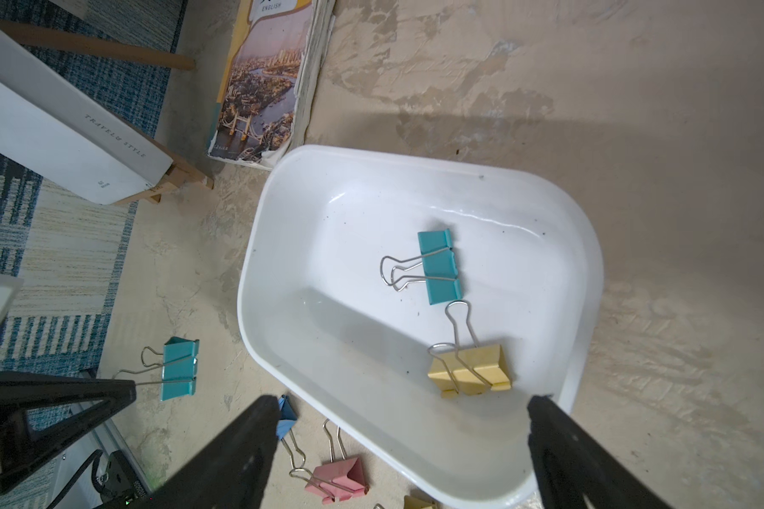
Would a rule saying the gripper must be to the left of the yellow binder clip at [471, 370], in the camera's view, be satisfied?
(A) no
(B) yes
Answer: B
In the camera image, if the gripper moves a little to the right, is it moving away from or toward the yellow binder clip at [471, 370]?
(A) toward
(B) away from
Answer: A
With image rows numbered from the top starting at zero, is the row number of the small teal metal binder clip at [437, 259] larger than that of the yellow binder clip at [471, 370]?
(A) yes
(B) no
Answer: B
